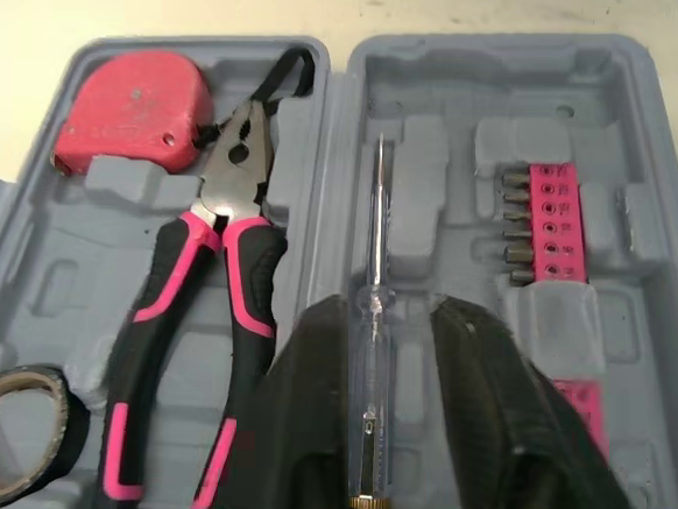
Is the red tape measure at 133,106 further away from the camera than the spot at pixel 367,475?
Yes.
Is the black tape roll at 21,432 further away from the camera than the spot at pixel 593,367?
Yes.
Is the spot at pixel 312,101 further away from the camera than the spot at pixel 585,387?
Yes.
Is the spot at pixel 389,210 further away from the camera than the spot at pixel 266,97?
No.
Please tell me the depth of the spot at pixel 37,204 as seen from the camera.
Approximately 18.7 cm.
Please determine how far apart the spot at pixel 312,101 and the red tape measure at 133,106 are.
Approximately 7.5 cm.
